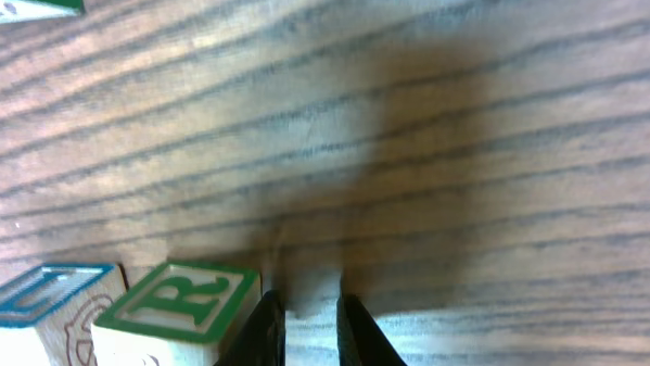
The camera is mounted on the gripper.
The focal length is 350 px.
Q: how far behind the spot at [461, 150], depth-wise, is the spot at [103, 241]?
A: 2.4 centimeters
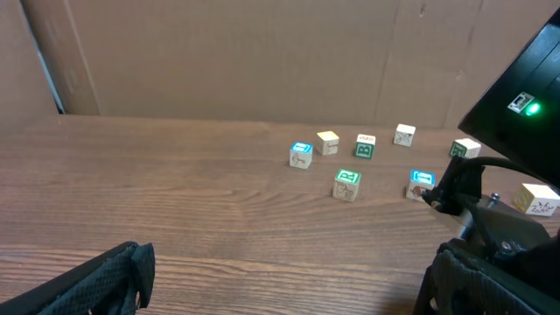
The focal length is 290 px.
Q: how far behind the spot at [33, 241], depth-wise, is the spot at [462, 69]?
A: 23.3 centimeters
